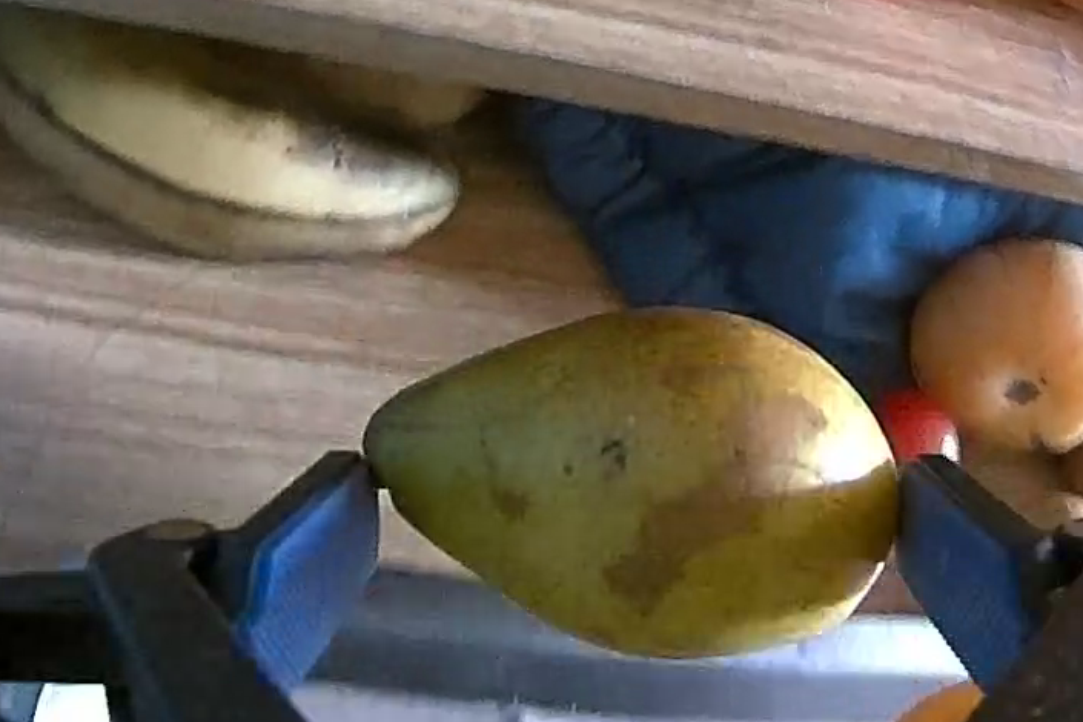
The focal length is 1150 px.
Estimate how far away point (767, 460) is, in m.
0.132
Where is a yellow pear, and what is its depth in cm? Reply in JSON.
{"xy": [672, 483], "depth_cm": 13.0}
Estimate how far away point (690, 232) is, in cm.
23.6
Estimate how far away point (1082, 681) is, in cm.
7.3
